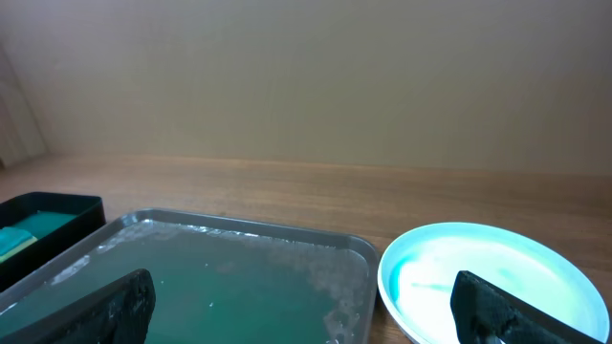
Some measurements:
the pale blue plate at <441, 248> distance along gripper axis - 22.3 cm
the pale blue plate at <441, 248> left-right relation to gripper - Right
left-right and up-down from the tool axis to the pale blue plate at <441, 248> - Right: 16.1 cm, then down: 16.4 cm
